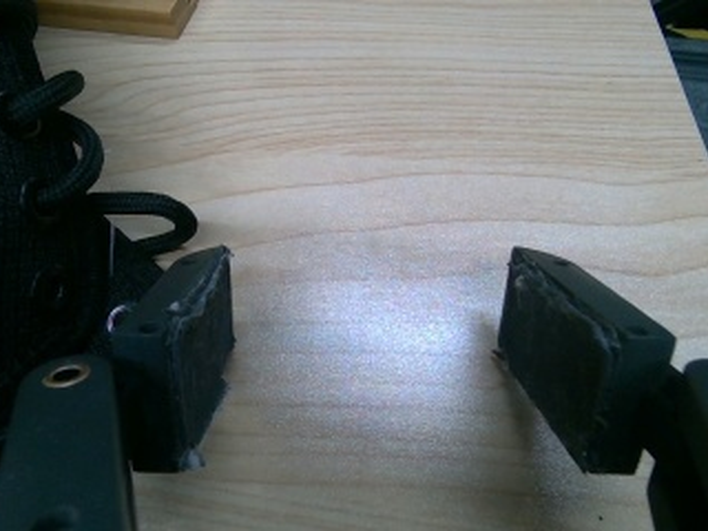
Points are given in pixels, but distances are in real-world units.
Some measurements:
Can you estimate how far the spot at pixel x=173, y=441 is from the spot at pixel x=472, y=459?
The spot at pixel x=173, y=441 lies at a distance from the spot at pixel x=472, y=459 of about 60 mm.
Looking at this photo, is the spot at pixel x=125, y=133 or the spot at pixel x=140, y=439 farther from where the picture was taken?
For the spot at pixel x=125, y=133 versus the spot at pixel x=140, y=439, the deeper object is the spot at pixel x=125, y=133.
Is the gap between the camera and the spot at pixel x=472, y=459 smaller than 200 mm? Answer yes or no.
yes
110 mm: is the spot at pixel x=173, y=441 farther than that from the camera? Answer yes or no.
no
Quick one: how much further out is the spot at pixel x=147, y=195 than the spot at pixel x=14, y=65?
The spot at pixel x=147, y=195 sits deeper in the scene than the spot at pixel x=14, y=65, by 20 mm.
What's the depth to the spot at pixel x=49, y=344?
Relative to the camera, the spot at pixel x=49, y=344 sits at a depth of 92 mm.
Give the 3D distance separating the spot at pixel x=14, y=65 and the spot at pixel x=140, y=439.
The spot at pixel x=14, y=65 and the spot at pixel x=140, y=439 sit about 75 mm from each other.
